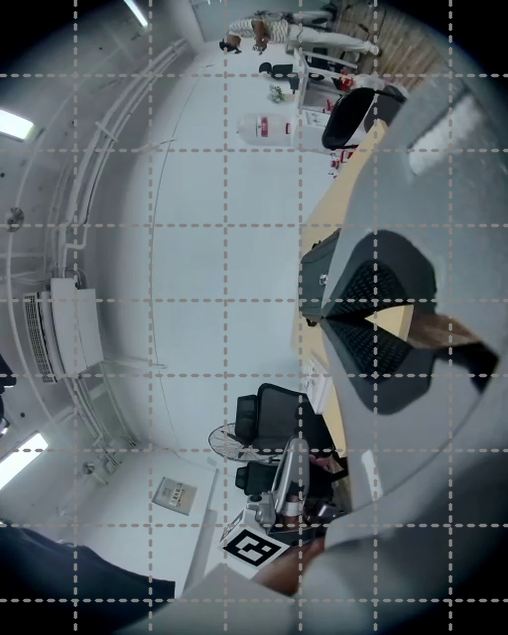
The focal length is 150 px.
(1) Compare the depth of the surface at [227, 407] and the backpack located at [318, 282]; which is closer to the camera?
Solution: backpack located at [318, 282]
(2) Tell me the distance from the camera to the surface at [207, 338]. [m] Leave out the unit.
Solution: 1.31
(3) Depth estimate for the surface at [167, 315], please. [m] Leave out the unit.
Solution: 1.30
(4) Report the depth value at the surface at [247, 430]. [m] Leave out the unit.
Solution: 0.87
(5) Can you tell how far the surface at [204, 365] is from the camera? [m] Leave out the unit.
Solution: 1.38
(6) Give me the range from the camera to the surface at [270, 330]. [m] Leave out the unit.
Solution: 1.27
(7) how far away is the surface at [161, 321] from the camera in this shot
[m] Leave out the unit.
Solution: 1.31
